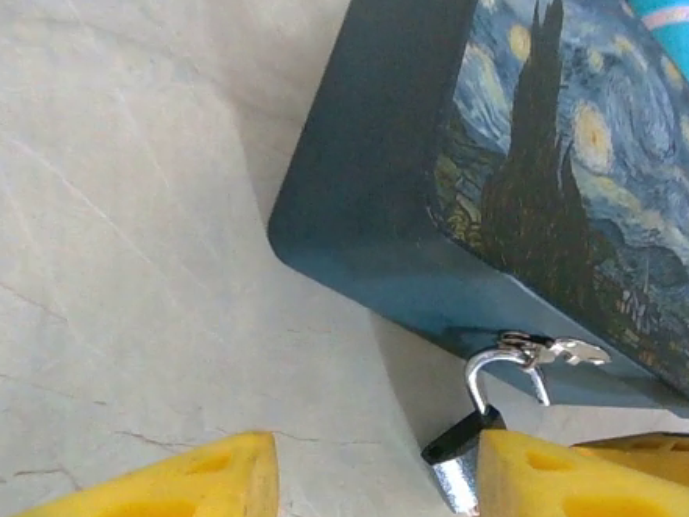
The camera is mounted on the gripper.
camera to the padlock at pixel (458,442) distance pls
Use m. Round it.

~0.22 m

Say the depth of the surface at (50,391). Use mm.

~156 mm

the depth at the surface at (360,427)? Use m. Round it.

~0.21 m

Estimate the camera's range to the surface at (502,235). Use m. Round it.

~0.15 m

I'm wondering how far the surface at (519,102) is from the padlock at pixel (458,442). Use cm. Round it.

~12 cm

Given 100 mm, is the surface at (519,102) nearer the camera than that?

No

